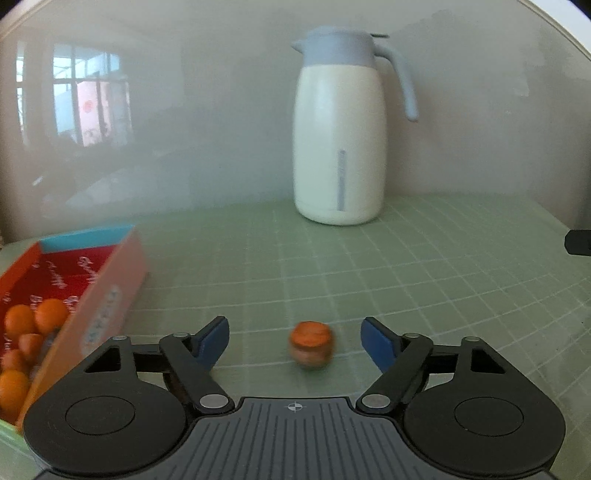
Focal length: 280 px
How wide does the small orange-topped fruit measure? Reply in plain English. It measures about 3.0cm.
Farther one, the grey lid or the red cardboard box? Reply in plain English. The grey lid is further.
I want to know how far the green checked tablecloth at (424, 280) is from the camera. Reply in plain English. Depth: 25.9cm.
